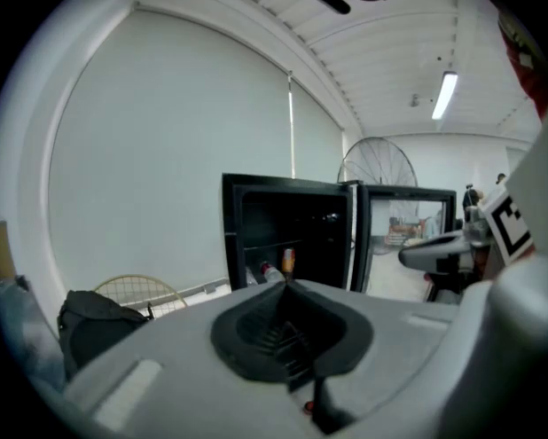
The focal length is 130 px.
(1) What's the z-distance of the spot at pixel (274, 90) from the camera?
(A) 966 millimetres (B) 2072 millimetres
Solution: (A)
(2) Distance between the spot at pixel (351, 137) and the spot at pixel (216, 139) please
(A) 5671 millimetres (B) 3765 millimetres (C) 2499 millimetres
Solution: (C)
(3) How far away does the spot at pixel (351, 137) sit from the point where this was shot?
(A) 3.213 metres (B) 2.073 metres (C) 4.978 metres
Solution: (B)
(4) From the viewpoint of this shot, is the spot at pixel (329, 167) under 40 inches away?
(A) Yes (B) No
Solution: (B)
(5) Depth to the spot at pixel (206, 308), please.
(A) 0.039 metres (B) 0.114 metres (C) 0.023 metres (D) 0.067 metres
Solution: (D)
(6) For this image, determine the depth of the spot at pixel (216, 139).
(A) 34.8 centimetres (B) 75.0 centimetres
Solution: (B)
